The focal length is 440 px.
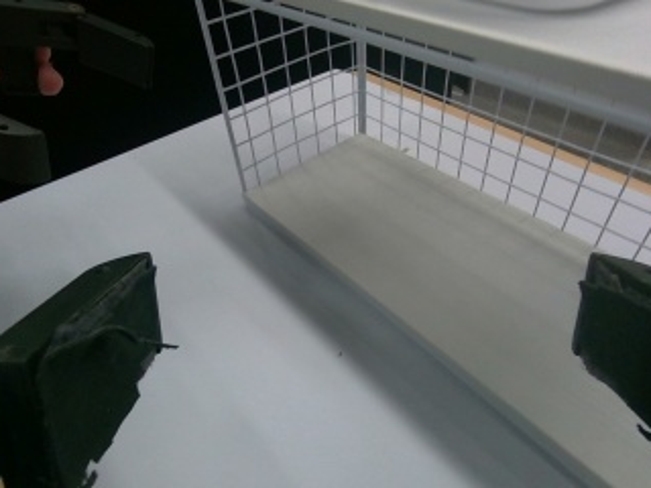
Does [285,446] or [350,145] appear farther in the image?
[350,145]

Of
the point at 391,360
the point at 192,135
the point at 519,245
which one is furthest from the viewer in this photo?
the point at 192,135

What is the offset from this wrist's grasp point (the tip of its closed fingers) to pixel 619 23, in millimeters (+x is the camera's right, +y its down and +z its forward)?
(93, -83, 40)

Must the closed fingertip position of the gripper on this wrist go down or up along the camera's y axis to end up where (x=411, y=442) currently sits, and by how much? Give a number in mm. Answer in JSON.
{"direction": "down", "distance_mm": 108}

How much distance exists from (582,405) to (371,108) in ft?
1.34

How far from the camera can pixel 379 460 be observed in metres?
0.25

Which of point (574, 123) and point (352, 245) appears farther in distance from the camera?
point (574, 123)

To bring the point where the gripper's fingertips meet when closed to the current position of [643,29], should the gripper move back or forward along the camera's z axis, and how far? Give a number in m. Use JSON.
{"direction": "forward", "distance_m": 0.035}

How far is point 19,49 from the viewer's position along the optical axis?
0.727 feet

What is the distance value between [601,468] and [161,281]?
0.32 metres

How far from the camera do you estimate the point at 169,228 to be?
16.25 inches

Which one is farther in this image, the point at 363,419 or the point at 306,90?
the point at 306,90

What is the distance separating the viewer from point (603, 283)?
8.0cm

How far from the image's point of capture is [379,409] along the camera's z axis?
26.9 centimetres

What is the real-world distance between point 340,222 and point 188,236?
141 mm

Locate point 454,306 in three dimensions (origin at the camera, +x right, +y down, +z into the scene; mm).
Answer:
(88, 42, 301)

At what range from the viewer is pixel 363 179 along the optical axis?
16.34 inches

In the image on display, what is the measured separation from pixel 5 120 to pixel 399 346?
24.6 cm

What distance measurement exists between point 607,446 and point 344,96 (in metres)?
0.48

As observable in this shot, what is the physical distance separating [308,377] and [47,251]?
281mm

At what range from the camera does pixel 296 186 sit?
1.375 ft

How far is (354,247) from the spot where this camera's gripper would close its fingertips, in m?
0.24

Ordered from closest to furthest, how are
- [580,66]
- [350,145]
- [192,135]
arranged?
[580,66]
[350,145]
[192,135]

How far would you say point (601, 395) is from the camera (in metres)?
0.25

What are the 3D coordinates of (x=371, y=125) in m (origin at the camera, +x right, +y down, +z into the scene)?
(0.053, -0.139, 0.516)

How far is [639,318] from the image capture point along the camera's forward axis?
0.07 m

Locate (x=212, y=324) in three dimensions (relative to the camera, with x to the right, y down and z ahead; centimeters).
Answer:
(-8.4, 5.9, 32.8)
